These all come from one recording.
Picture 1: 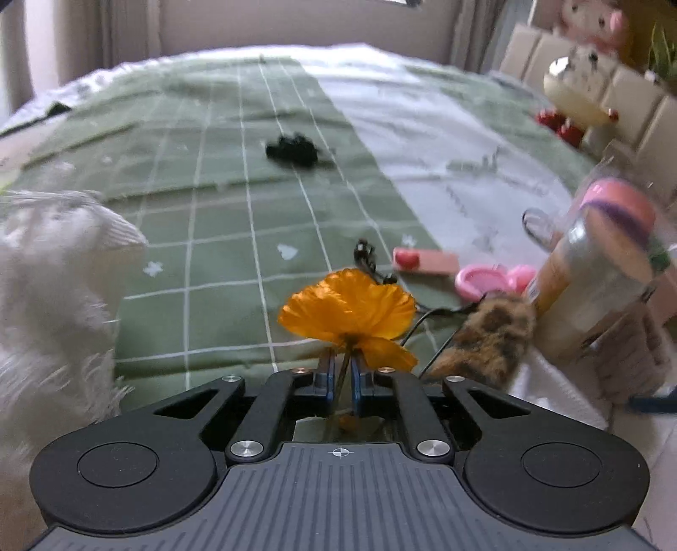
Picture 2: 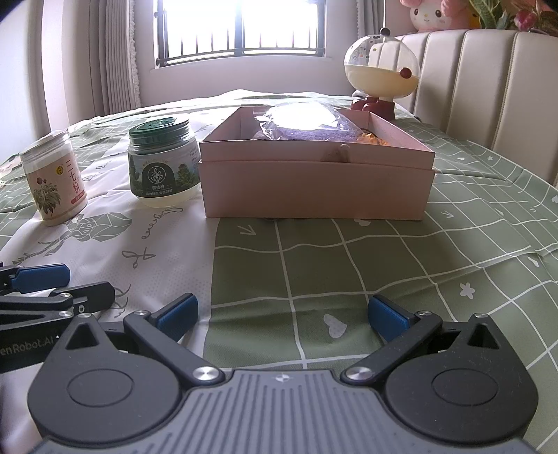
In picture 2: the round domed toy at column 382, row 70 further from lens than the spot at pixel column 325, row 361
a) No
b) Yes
b
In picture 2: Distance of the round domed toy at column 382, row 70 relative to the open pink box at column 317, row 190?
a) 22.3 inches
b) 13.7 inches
a
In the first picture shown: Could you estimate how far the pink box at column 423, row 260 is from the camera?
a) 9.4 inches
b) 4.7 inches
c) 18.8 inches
a
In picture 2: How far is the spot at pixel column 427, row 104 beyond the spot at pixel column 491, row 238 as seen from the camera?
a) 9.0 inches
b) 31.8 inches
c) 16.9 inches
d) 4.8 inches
c
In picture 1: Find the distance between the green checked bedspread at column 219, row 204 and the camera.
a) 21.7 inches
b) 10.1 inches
b
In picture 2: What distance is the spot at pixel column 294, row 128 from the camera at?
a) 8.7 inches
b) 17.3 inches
a
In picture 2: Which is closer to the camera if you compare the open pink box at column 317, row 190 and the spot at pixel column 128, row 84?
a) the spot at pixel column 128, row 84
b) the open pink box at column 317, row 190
b
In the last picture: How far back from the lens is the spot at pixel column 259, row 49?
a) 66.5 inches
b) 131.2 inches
a
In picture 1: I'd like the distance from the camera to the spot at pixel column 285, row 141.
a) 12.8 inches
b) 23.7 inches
a
